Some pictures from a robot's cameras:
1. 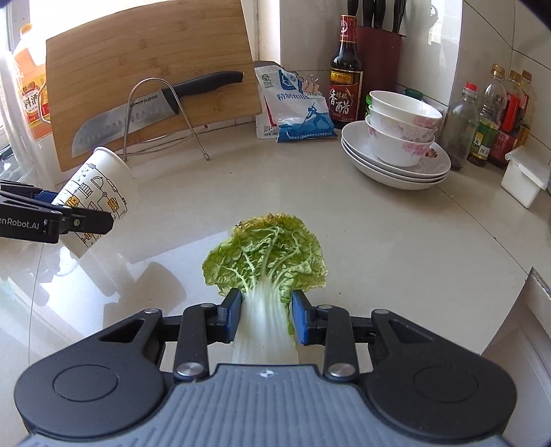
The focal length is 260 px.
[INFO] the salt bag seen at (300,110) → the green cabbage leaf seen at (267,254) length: 0.354 m
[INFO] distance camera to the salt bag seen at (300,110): 0.414 m
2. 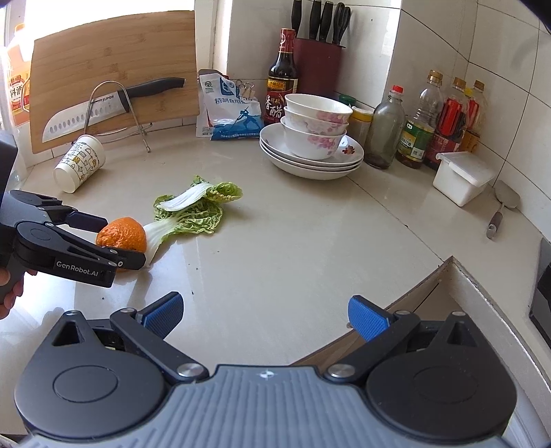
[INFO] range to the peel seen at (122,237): 0.232 m
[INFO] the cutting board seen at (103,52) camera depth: 0.317 m
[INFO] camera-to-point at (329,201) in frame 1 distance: 0.316 m
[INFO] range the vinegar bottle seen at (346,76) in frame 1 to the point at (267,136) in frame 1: 0.196 m
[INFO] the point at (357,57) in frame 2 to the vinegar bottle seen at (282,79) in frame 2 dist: 0.193 m
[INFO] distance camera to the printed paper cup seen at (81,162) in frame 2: 0.313 m
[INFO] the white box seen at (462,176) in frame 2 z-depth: 0.383 m
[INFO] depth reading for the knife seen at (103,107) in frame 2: 0.357 m
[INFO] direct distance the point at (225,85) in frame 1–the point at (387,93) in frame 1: 0.261 m
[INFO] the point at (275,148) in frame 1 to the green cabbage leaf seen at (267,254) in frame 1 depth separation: 0.264 m
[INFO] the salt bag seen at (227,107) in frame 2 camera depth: 0.473 m
